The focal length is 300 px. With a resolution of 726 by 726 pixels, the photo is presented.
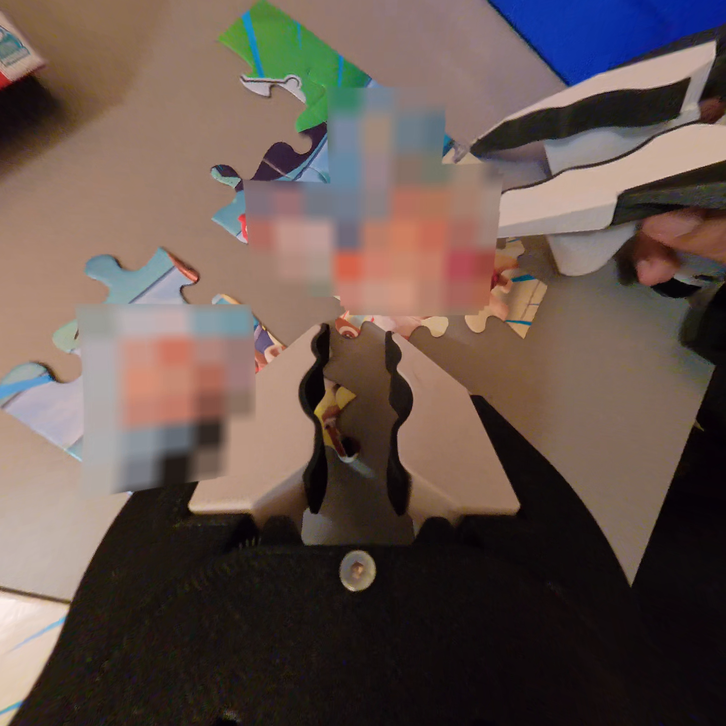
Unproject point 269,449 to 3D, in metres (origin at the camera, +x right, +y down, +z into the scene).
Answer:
(-0.023, 0.021, 0.076)

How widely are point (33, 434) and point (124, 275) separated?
0.240 ft

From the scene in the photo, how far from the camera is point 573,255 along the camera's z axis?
0.514 ft

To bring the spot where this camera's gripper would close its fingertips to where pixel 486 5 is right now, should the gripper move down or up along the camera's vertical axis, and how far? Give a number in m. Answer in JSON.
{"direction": "up", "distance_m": 0.239}

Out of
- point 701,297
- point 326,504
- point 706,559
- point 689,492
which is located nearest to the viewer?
point 326,504

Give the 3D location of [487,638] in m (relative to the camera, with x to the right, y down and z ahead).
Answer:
(0.018, 0.039, 0.043)

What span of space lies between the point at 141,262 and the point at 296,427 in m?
0.12

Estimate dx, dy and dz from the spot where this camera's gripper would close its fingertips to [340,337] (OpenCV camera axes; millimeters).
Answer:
(-11, 1, 2)

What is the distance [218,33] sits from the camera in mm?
166

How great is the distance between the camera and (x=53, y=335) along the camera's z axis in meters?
0.13

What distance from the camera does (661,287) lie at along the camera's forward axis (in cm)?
20.1

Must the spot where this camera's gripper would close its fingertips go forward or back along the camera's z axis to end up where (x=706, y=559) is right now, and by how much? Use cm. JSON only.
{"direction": "forward", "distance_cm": 2.0}

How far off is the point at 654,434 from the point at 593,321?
0.260ft

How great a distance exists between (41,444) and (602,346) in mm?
289

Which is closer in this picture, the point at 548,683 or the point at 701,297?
the point at 548,683

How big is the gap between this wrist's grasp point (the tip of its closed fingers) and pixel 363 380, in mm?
24

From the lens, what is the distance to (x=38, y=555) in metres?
0.12

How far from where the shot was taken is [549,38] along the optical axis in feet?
0.68

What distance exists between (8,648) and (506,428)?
0.19 meters

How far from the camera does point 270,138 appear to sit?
16.3 cm

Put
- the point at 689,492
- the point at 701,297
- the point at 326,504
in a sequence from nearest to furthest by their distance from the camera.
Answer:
the point at 326,504, the point at 701,297, the point at 689,492

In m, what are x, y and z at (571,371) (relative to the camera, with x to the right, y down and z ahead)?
(0.125, 0.005, 0.183)

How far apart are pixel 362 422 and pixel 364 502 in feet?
0.12

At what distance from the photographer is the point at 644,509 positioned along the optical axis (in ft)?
0.58

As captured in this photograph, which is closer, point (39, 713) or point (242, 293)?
point (39, 713)

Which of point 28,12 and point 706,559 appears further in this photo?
point 706,559

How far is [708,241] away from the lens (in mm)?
131
